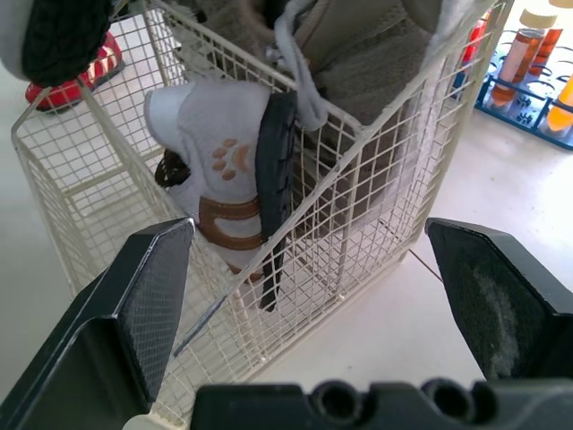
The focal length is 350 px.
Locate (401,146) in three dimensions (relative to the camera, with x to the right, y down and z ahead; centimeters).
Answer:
(5.9, -3.3, 17.5)

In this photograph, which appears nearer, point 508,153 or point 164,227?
point 164,227

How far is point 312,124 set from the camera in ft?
0.505

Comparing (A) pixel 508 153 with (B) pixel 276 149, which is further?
(A) pixel 508 153

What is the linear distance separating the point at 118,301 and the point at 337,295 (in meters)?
0.228

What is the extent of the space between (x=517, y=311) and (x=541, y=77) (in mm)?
443

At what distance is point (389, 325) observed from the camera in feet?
0.894

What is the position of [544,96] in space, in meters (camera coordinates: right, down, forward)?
(0.296, -0.131, 0.389)

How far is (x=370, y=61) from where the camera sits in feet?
0.491

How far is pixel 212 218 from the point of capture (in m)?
0.154

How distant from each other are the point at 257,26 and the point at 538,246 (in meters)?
0.307

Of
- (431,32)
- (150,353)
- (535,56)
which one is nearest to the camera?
(150,353)

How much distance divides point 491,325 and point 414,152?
133mm

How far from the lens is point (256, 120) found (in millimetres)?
138

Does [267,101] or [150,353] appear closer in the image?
[150,353]

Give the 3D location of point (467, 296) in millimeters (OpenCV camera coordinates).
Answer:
(43, 20, 81)

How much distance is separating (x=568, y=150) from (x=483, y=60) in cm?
29.4

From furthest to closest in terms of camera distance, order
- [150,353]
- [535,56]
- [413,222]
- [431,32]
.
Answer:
[535,56], [413,222], [431,32], [150,353]

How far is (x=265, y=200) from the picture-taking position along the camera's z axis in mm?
145

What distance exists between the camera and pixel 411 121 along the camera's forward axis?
6.50 inches

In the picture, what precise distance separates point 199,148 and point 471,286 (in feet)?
0.353

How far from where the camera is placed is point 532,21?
1.210 feet

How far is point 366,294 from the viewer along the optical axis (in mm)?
290
